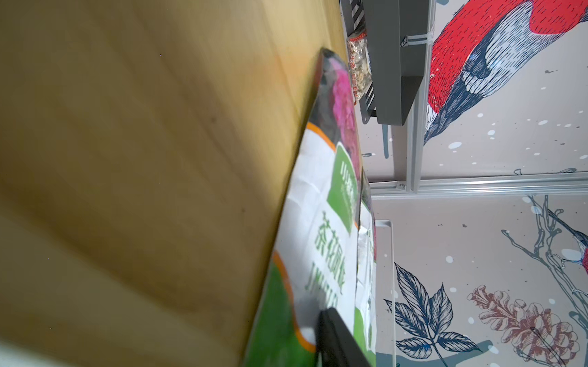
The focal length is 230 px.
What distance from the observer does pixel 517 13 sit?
1.248 feet

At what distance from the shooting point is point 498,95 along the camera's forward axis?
485 millimetres

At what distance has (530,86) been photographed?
46.0 centimetres

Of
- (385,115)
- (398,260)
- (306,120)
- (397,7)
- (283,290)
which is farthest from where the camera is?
(398,260)

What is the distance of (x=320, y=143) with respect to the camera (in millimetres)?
101

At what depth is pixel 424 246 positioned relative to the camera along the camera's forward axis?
2.129 feet

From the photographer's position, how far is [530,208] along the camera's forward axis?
1.991 feet

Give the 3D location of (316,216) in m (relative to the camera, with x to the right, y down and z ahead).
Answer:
(0.009, 0.012, 0.092)

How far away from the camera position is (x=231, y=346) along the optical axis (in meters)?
0.058

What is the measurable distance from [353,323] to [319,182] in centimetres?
8.5

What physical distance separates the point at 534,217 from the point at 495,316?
9.89 inches

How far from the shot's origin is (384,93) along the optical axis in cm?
32.4

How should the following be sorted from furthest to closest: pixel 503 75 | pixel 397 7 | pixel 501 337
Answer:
pixel 501 337 → pixel 503 75 → pixel 397 7

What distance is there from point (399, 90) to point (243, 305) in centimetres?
32.6

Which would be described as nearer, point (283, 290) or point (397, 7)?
point (283, 290)

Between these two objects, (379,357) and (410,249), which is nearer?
(379,357)

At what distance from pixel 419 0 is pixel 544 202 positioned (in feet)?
1.952

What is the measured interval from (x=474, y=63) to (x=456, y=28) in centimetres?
8.0

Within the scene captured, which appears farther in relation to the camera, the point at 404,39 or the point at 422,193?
the point at 422,193

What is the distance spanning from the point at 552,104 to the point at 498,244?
0.307 m

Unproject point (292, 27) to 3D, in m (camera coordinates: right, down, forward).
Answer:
(-0.001, -0.055, 0.087)

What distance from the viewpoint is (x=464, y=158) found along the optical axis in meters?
0.631

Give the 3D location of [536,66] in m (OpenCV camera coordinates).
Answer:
(0.427, -0.193, 0.433)
